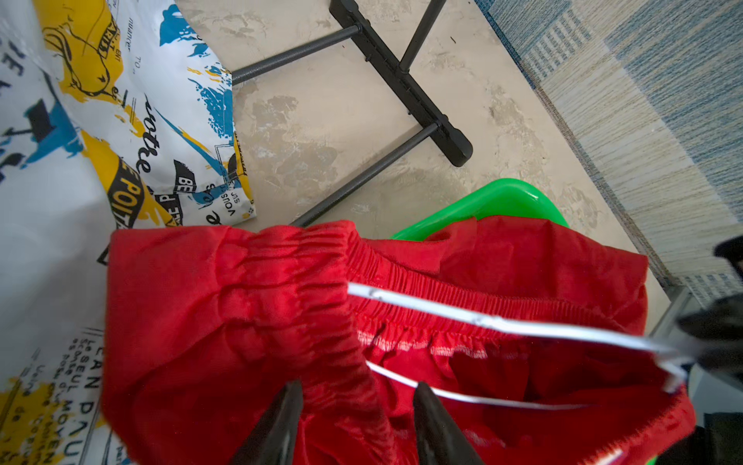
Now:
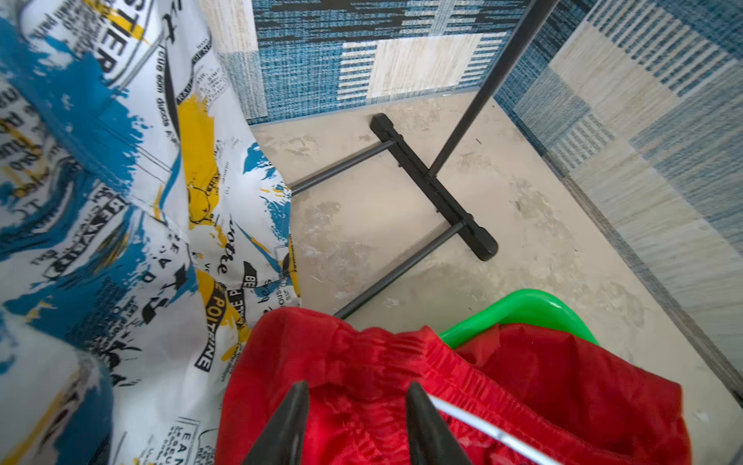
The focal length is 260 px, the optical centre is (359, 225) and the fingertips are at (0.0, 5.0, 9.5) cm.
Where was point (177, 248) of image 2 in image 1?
[18, 68]
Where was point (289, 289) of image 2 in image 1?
[238, 192]
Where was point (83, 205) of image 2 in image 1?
out of view
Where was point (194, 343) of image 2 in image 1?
[90, 231]
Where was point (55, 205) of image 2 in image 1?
out of view
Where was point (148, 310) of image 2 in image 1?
out of view
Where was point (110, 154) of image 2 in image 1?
out of view
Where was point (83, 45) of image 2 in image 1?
out of view
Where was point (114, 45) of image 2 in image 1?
out of view
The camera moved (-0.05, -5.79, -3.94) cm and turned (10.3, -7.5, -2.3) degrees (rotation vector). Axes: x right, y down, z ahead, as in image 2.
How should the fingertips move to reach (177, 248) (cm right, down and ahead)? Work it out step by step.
In image 1: (18, 68)
Lens distortion: small
Without the rotation = (18, 68) rotated by (-10.3, 7.5, 2.3) degrees = (123, 132)
Disparity in y = 132 - 248 = -116 px
Pixels from centre = 132 - 225 = -93 px
Depth = (focal length * move down - pixels from centre * move ahead) / disparity = (260 * (-5.79) - (-93) * (-3.94)) / (-116) = (-1505.4 - 366.42) / (-116) = -1871.82 / (-116) = 16.1 cm
Right of the camera = (x - centre x) * depth / focal length = (177 - 359) * 16.1 / 260 = -11.3 cm
Down from the camera = (y - centre y) * depth / focal length = (248 - 225) * 16.1 / 260 = 1.4 cm
Offset = (right, down, depth) - fingertips = (-11.3, 1.4, 16.1) - (0.0, 5.0, 9.5) = (-11.3, -3.6, 6.6) cm
Is that point where the fingertips would close? no
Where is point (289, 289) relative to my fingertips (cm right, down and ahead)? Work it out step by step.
In image 1: (238, 192)
Lens distortion: small, but non-square pixels can throw off triangulation
Depth by eye: about 31.7 cm
Right of the camera: about -8.5 cm
Down from the camera: about 7.2 cm
Offset = (right, down, depth) - fingertips = (-8.5, 7.2, 31.7) - (0.0, 5.0, 9.5) = (-8.5, 2.2, 22.2) cm
Is that point where the fingertips would close? no
